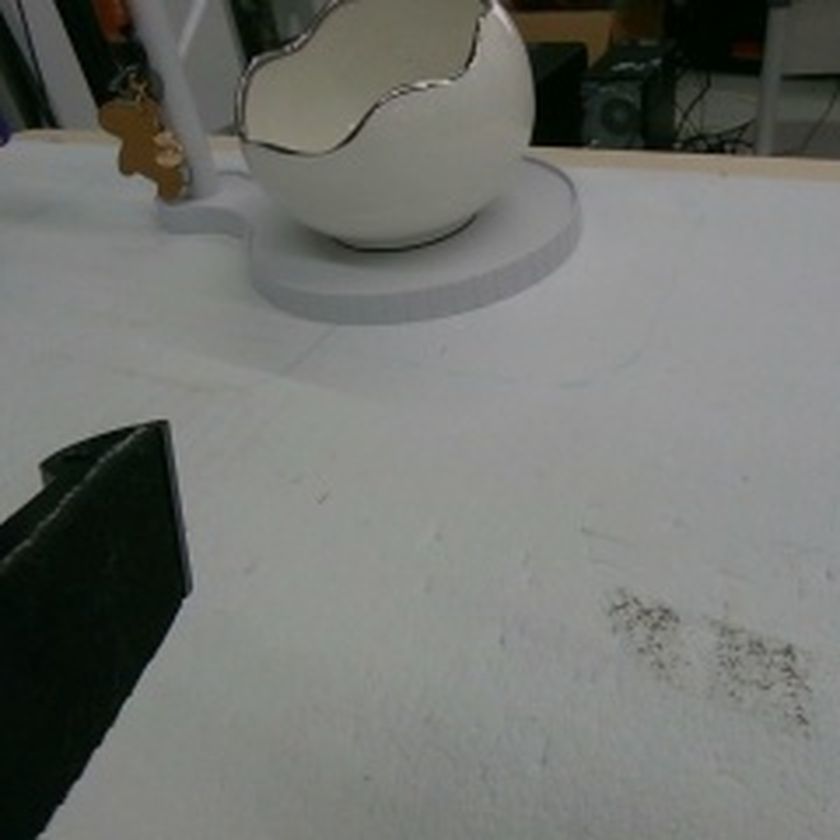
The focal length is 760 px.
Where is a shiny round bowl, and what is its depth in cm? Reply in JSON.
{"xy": [386, 110], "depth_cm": 28.5}
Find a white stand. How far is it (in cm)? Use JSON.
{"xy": [334, 285], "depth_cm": 33.2}
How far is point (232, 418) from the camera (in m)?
0.29
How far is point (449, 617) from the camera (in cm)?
20.4
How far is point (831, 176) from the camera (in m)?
0.39
